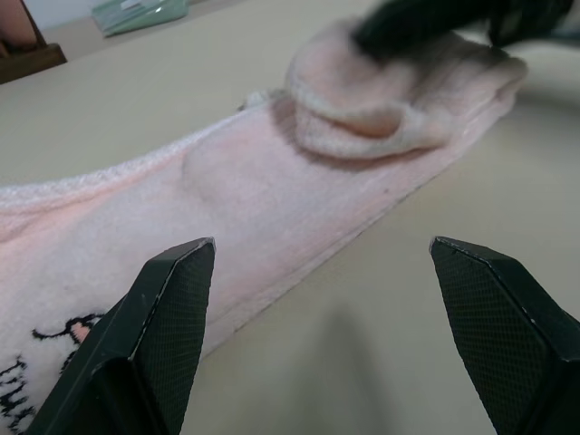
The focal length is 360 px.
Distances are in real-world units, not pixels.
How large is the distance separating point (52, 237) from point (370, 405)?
0.151m

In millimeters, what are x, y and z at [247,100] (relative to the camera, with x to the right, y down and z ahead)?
(-29, -82, 247)

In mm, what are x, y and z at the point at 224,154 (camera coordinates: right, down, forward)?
(-35, -34, 191)

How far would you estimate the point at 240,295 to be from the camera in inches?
5.36

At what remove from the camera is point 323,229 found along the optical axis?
0.159 meters

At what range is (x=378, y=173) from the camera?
0.181 metres

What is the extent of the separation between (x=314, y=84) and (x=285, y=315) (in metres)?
0.130

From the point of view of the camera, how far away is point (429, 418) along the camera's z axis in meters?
0.102

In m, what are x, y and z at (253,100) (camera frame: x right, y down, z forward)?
(-0.025, -0.081, 0.245)

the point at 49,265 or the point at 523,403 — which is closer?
the point at 523,403

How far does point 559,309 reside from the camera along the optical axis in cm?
6.3

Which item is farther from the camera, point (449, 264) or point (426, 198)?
point (426, 198)

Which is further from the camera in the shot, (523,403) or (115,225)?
(115,225)

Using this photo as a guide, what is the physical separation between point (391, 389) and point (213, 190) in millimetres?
114

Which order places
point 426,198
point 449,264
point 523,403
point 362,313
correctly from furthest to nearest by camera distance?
point 426,198 > point 362,313 > point 449,264 > point 523,403

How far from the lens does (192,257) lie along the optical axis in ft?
0.290

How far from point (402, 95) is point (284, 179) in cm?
8.3

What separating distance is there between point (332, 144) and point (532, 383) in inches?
5.61

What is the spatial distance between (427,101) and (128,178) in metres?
0.167

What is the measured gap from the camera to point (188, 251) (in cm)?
8.7

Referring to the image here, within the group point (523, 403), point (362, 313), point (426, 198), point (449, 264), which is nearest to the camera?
point (523, 403)

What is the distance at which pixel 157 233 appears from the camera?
0.514 feet

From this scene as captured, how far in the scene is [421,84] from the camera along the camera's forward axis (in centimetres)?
20.0
